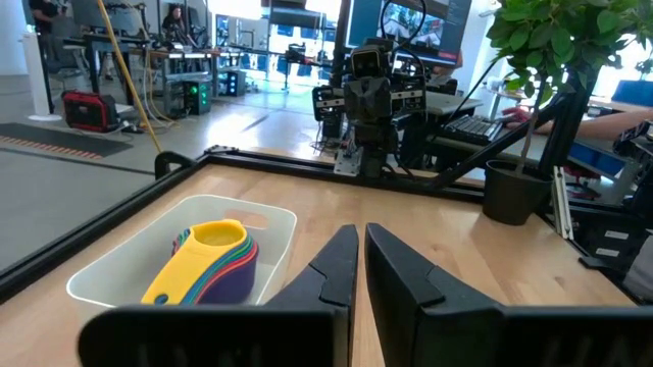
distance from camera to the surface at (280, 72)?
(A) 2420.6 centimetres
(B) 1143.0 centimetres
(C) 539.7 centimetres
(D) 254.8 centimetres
C
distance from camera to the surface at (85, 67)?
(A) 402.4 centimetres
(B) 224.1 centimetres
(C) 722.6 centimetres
A
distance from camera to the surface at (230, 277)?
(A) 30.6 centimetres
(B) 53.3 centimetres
A
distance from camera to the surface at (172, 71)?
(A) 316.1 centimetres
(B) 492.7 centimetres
B
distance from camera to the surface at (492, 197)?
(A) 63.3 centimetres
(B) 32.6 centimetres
A
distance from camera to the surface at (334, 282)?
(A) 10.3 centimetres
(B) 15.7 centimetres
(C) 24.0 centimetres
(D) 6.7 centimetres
D
